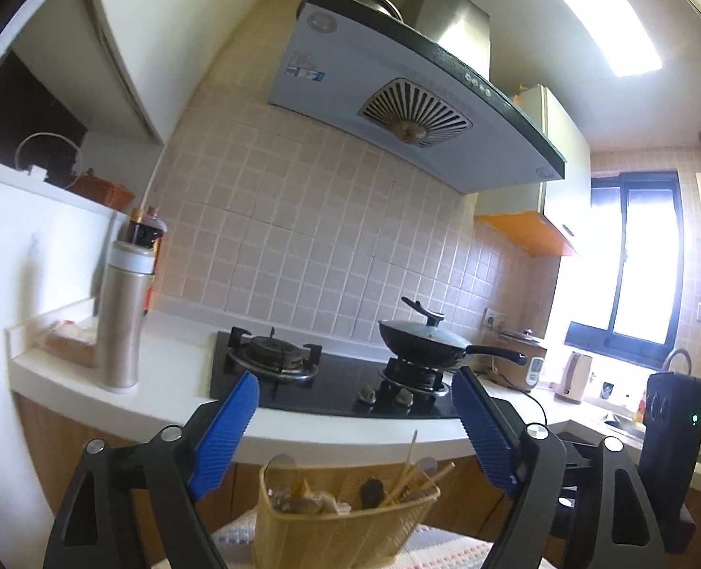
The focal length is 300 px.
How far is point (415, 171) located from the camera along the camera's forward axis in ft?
3.537

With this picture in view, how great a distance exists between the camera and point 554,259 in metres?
1.294

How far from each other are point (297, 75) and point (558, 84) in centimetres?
141.8

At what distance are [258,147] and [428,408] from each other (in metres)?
0.902

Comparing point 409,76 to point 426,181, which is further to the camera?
point 426,181

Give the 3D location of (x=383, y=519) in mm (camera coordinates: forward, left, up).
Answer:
(215, -31, -224)

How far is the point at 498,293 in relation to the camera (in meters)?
1.321

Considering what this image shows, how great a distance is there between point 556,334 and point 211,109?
1.860 metres

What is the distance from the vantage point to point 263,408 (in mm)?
424

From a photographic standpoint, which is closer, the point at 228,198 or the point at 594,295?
the point at 228,198

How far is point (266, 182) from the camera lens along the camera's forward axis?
0.873m

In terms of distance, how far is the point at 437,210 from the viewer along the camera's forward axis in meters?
1.133

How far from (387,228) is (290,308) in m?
0.448

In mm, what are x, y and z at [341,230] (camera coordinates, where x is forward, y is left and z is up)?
(986, 31, 183)

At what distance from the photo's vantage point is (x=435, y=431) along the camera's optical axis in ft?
1.659

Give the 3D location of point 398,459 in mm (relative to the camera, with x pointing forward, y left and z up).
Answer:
(432, -80, -296)

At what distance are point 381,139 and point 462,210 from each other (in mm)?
471

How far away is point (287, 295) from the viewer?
36.84 inches

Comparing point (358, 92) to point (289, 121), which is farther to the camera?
point (289, 121)

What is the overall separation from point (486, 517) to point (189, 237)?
50.41 inches

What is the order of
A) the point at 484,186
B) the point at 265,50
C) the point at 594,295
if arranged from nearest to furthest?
the point at 265,50, the point at 484,186, the point at 594,295

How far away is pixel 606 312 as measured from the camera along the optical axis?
1162 mm

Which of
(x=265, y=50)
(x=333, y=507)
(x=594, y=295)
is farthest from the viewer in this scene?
(x=594, y=295)
